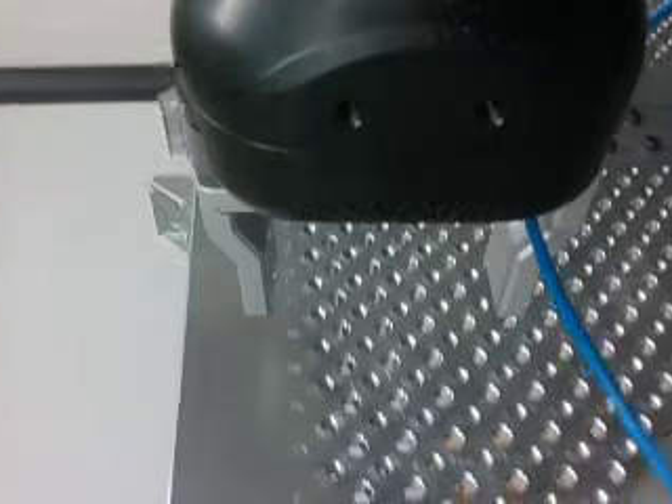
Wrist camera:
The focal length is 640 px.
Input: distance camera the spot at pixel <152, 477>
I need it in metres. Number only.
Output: 0.249
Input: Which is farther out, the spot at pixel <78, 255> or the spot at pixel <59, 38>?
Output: spot at pixel <59, 38>
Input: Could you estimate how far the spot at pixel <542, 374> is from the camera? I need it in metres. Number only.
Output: 0.286
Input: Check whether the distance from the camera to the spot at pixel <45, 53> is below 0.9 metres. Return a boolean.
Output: true
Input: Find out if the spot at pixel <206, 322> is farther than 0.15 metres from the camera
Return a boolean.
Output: true
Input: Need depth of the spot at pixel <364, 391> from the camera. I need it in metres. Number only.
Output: 0.273
